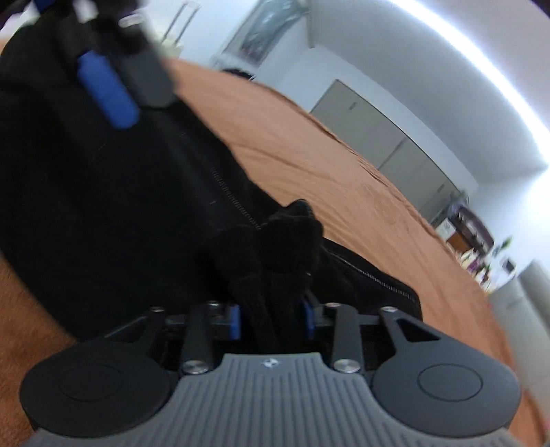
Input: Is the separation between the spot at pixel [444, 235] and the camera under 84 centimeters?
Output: no
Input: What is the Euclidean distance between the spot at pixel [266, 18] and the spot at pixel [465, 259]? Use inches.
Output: The real-world distance between the spot at pixel [266, 18] and the spot at pixel [465, 259] is approximately 113.6 inches.
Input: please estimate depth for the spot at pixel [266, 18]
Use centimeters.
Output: From the lens, the spot at pixel [266, 18] is about 193.4 centimeters away.
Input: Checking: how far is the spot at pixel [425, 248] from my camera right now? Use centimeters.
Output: The spot at pixel [425, 248] sits 66.0 centimeters from the camera.
